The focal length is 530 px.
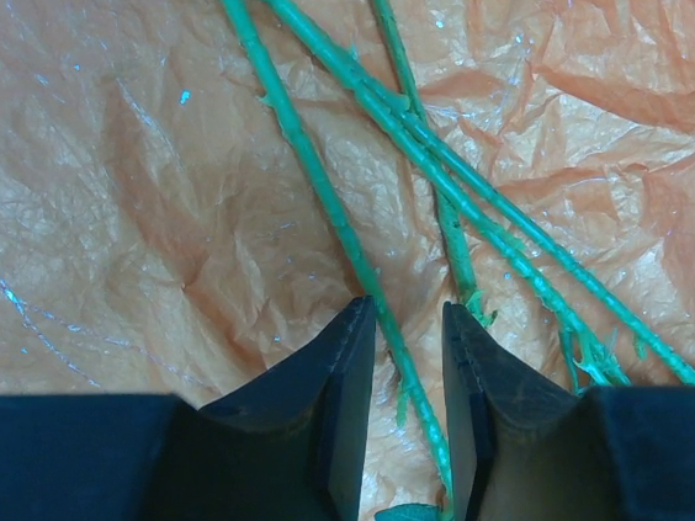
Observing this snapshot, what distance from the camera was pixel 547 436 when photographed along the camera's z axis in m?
0.042

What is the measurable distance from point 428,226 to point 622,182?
0.073 meters

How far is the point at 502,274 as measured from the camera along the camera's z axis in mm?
165

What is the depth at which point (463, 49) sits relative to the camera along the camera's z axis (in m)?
0.146

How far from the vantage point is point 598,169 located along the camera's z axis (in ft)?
0.545

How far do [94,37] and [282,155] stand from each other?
1.85 inches

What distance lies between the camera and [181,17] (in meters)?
0.125

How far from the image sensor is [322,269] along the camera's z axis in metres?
0.147

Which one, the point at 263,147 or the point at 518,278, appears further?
the point at 518,278

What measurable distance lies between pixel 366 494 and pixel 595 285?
0.104 metres

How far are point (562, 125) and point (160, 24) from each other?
115 millimetres

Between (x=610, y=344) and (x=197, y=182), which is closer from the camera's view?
(x=197, y=182)

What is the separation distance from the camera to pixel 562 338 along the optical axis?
0.177 m

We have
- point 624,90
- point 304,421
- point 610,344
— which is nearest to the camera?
point 304,421

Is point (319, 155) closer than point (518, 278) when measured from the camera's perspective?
Yes

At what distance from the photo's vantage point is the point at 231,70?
0.426 feet

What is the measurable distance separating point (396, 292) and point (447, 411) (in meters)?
0.043

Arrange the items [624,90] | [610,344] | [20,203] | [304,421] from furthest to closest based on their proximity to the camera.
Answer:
[610,344] > [624,90] > [20,203] > [304,421]

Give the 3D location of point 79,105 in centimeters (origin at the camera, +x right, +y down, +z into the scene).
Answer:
(-5.8, -3.4, 12.2)

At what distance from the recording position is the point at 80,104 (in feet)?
0.402

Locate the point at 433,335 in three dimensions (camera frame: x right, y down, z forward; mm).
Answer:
(27, 23, 163)

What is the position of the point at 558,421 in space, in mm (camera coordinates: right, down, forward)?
(16, 13, 40)

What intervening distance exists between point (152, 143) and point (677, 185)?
170 mm
